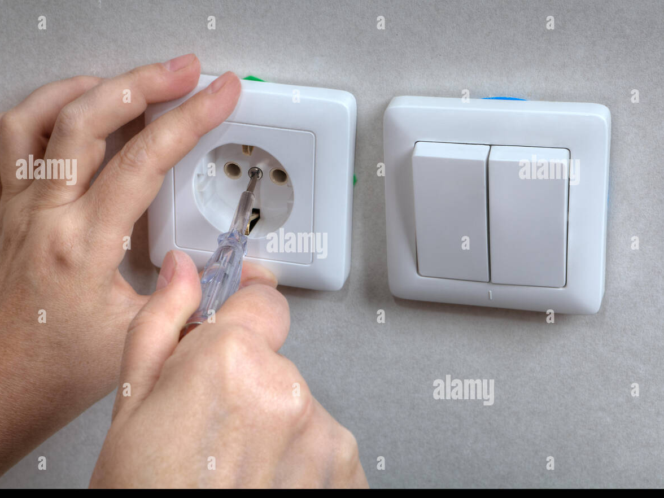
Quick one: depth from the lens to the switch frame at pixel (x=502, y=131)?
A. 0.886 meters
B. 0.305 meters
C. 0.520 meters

B. 0.305 meters

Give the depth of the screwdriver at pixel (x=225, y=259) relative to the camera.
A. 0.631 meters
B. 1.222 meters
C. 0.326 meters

C. 0.326 meters

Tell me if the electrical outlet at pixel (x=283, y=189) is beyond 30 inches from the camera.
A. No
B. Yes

A. No

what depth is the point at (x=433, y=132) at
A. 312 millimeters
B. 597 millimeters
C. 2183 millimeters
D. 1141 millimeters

A. 312 millimeters

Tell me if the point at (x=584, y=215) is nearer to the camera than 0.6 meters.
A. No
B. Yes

B. Yes

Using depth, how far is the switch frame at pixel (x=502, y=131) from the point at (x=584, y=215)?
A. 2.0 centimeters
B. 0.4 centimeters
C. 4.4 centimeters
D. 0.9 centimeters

C. 4.4 centimeters

